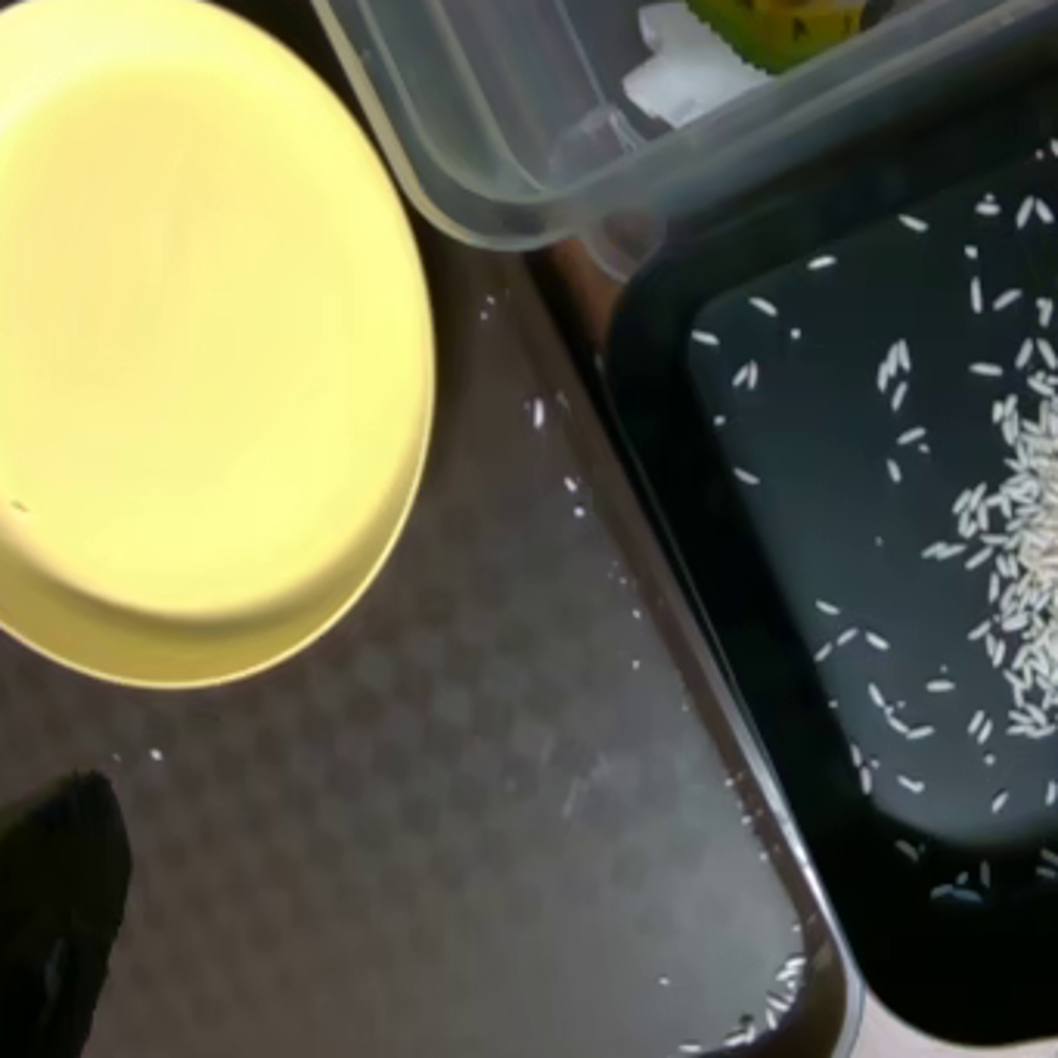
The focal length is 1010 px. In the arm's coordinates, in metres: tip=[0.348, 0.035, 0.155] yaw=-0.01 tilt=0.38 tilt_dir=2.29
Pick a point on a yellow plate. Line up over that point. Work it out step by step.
Yellow plate: pixel (138, 308)
Where the gripper would land: (780, 543)
Offset right in the image ≈ -0.182 m
Offset up in the image ≈ 0.058 m
Image right, in the arm's axes = (cos(yaw), sin(yaw)) = (cos(-0.01), sin(-0.01)) = (1.000, -0.010)
Image up, in the arm's axes = (-sin(yaw), cos(yaw)) = (0.010, 1.000)
Move = offset right × image right + offset up × image up = -0.182 × (1.000, -0.010) + 0.058 × (0.010, 1.000) = (-0.181, 0.060) m
Goal = tip + move = (0.348, 0.035) + (-0.181, 0.060) = (0.167, 0.095) m
Length of the move = √((-0.181)² + 0.060²) = 0.191 m
Lined up to begin with (within 0.02 m)? 0.191 ≥ 0.02, so no
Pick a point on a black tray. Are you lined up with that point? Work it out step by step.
Black tray: pixel (994, 969)
Where the gripper would land: (780, 543)
Offset right in the image ≈ 0.055 m
Offset up in the image ≈ -0.103 m
Image right, in the arm's axes = (cos(yaw), sin(yaw)) = (cos(-0.01), sin(-0.01)) = (1.000, -0.010)
Image up, in the arm's axes = (-sin(yaw), cos(yaw)) = (0.010, 1.000)
Move = offset right × image right + offset up × image up = 0.055 × (1.000, -0.010) + (-0.103) × (0.010, 1.000) = (0.054, -0.104) m
Goal = tip + move = (0.348, 0.035) + (0.054, -0.104) = (0.402, -0.069) m
Length of the move = √(0.054² + (-0.104)²) = 0.117 m
Lined up (within 0.02 m)? 0.117 ≥ 0.02, so no
